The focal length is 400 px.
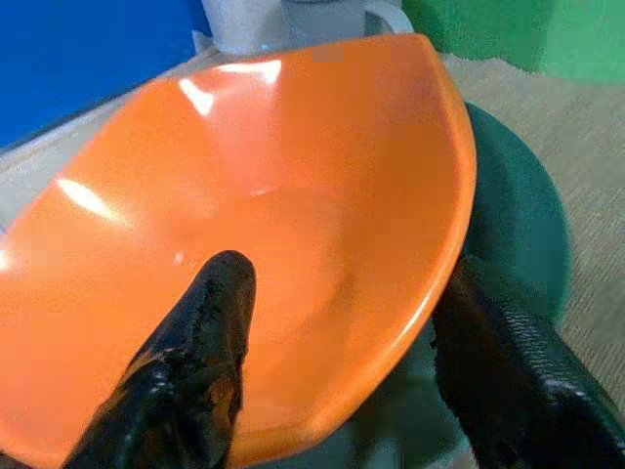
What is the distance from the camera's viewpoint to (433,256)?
0.277 ft

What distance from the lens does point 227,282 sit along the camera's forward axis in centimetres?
8.3

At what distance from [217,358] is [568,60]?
272 millimetres

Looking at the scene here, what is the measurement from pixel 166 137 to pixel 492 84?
0.216m

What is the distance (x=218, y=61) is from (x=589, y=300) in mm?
343

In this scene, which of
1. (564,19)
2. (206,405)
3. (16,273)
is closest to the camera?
(206,405)

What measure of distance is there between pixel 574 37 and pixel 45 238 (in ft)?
0.993

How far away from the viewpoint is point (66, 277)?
0.182m

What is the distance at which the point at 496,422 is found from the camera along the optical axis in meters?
0.066

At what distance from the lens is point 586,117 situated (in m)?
0.236

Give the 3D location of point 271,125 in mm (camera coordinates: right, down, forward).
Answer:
(-21, -55, 205)

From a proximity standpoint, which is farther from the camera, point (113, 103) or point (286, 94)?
point (113, 103)

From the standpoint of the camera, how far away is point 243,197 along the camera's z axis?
21.2 centimetres

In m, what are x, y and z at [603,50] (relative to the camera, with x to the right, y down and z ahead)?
(0.165, -0.103, 0.225)

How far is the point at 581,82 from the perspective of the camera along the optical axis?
0.249 meters

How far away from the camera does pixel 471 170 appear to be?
0.099m

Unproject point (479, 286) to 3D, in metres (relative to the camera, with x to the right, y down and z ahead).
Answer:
(0.032, 0.010, 0.075)

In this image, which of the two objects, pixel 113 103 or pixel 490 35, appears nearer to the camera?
pixel 490 35

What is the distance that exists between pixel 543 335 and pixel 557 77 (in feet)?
0.828

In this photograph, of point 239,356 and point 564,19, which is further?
point 564,19

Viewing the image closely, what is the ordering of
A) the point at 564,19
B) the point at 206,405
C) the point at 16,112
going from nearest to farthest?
the point at 206,405
the point at 564,19
the point at 16,112

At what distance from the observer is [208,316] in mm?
74

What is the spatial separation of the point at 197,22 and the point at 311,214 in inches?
11.52
